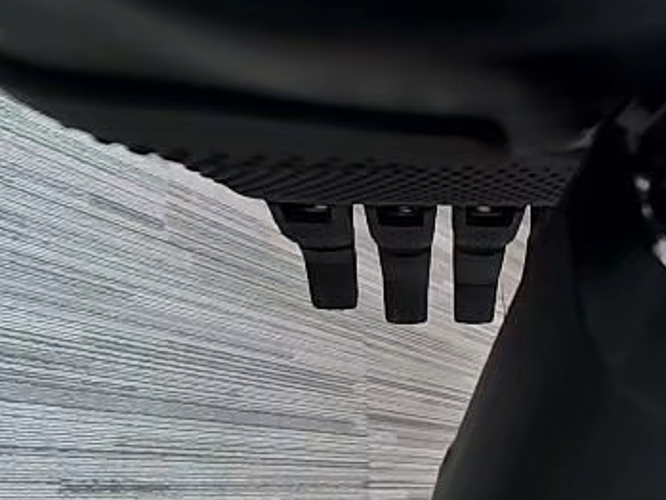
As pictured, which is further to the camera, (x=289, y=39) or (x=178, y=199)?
(x=178, y=199)

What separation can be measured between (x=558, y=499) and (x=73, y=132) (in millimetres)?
839

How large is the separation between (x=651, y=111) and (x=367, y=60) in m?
0.030

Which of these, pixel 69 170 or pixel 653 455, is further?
pixel 69 170

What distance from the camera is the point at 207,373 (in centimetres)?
81.9

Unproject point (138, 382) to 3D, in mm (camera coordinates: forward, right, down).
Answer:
(756, -232, 165)

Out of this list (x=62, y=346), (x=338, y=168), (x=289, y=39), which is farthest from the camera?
(x=62, y=346)

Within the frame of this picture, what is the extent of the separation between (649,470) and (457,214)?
94 millimetres

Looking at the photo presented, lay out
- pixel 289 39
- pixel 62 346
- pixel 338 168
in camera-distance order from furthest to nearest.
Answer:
pixel 62 346, pixel 338 168, pixel 289 39

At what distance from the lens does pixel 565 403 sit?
0.193ft

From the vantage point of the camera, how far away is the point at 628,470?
0.055 m

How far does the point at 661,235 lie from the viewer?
0.055 metres

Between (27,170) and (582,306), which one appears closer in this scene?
(582,306)

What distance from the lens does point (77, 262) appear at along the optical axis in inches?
29.92

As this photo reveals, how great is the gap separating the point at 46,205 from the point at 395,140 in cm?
76.8

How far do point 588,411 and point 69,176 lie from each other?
812mm

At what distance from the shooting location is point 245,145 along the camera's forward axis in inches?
2.86

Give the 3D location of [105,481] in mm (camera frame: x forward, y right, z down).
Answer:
(692, -251, 263)

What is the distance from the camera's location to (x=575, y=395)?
5.8cm

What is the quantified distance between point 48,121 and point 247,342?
35.9 centimetres

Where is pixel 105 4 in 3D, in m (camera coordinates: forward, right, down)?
(0.055, -0.018, -0.020)

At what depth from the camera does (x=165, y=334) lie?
2.620 feet

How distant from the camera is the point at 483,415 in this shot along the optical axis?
0.231 feet
